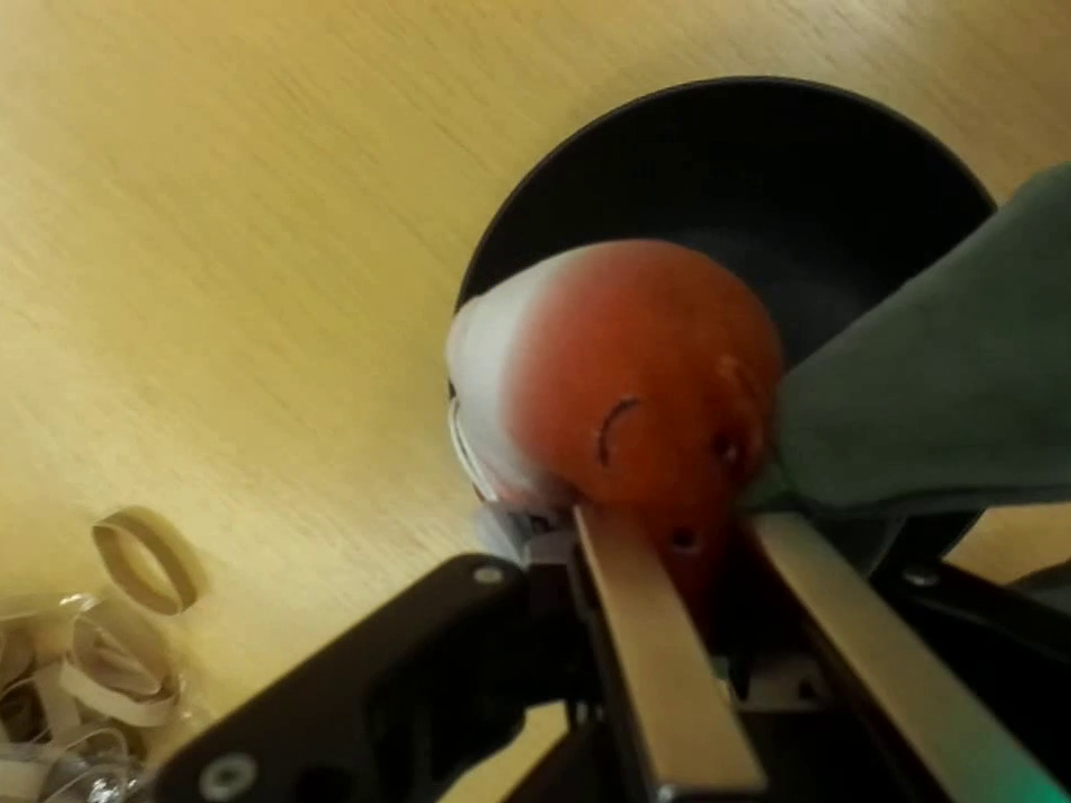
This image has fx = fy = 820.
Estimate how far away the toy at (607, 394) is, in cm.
14.0
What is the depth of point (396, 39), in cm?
31.0
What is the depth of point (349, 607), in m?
0.363
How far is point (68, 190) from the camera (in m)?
0.349
